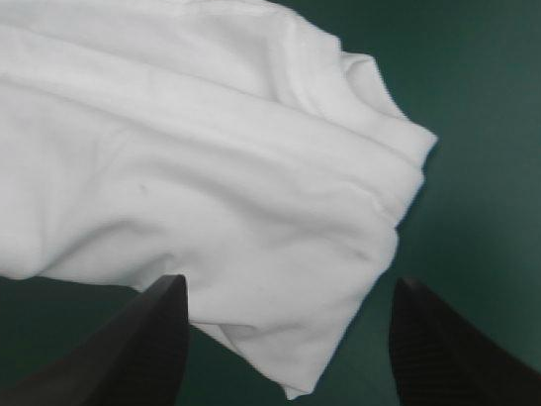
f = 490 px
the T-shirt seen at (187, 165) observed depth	0.247 m.
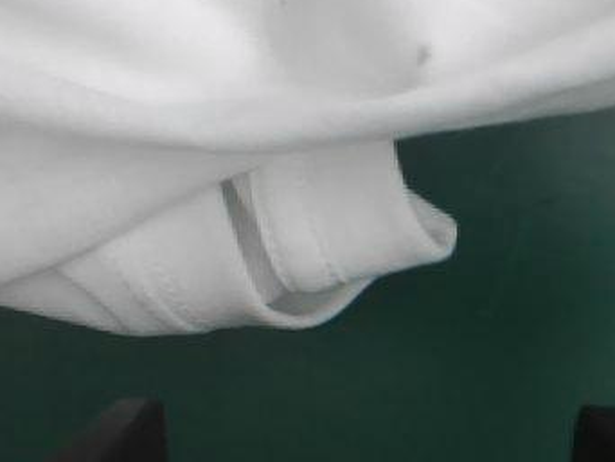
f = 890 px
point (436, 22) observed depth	0.137 m.
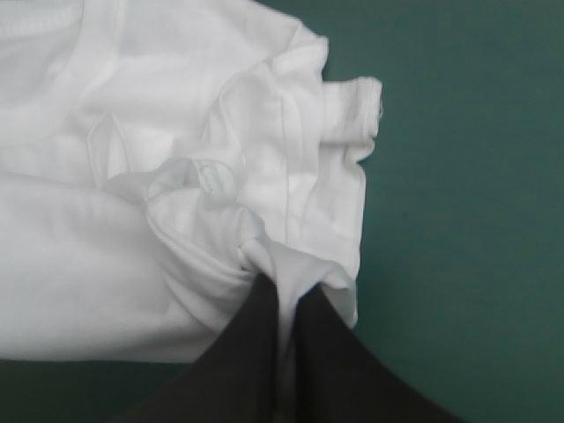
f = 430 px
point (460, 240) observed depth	0.237 m.
